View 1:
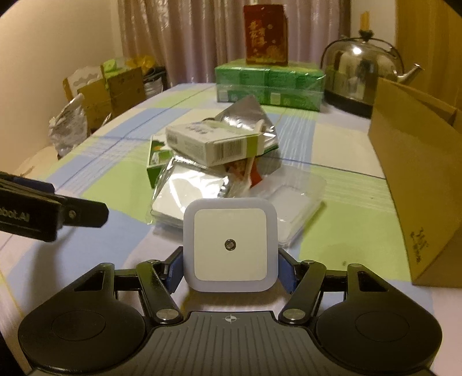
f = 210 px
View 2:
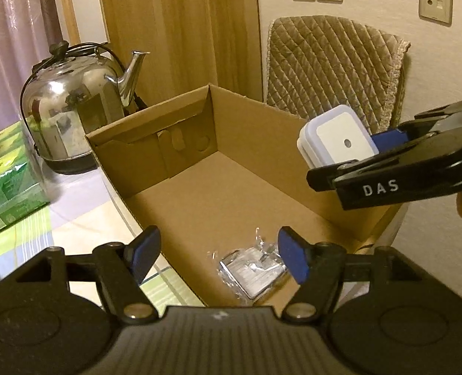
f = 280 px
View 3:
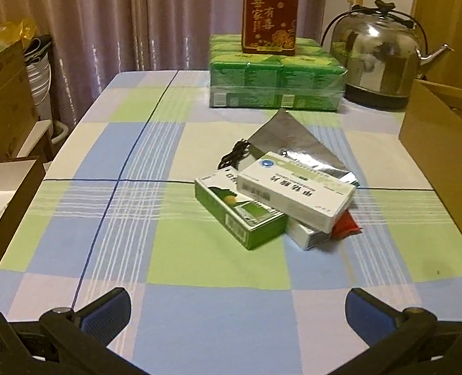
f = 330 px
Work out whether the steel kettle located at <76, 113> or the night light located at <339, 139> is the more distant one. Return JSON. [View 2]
{"value": "steel kettle"}
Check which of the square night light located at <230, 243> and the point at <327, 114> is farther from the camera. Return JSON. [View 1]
{"value": "point at <327, 114>"}
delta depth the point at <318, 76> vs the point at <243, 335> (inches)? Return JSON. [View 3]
{"value_in": 12.3}
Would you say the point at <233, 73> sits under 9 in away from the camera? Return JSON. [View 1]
{"value": false}
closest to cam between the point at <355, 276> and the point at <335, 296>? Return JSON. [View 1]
{"value": "point at <355, 276>"}
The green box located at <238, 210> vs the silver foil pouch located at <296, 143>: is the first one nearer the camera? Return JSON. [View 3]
{"value": true}
